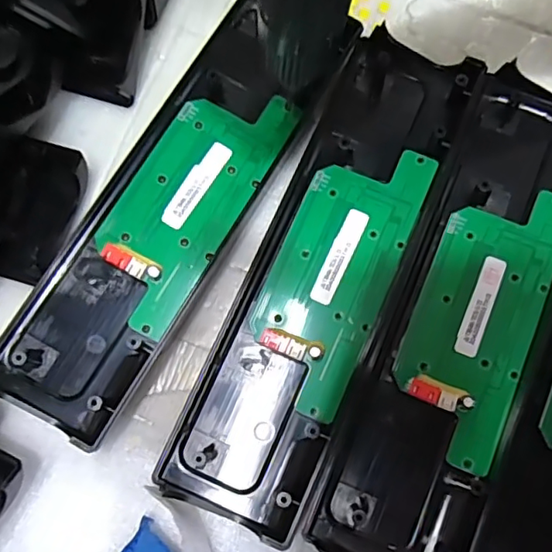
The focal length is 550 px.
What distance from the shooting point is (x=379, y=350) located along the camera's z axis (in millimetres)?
249

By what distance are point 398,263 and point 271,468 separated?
0.367ft

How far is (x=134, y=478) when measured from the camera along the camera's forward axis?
24.8 cm

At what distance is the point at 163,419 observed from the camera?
0.839ft

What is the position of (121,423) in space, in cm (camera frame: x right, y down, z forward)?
(-7.2, 6.9, 25.5)

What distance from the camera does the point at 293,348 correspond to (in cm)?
24.6

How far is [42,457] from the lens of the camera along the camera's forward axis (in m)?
0.25

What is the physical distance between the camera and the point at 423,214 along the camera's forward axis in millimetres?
264

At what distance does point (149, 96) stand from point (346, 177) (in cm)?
11.8

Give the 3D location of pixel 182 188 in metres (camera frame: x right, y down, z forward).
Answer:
(-0.046, -0.043, 0.274)

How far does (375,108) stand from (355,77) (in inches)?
0.78

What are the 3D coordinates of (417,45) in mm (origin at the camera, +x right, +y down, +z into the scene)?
(78, -126, 305)

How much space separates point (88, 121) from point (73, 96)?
1.8cm

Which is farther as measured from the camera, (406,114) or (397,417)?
(406,114)

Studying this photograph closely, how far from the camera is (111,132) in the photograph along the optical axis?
29.9cm

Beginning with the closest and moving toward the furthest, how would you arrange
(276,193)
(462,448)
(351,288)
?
1. (462,448)
2. (351,288)
3. (276,193)

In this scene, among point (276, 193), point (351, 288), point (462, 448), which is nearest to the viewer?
point (462, 448)

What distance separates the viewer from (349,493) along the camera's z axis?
0.24 metres

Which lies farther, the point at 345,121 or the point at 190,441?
the point at 345,121

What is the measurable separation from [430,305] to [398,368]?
0.110ft

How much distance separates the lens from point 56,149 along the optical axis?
279 millimetres

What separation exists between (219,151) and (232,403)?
12.5cm

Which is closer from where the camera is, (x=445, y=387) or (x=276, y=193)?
(x=445, y=387)
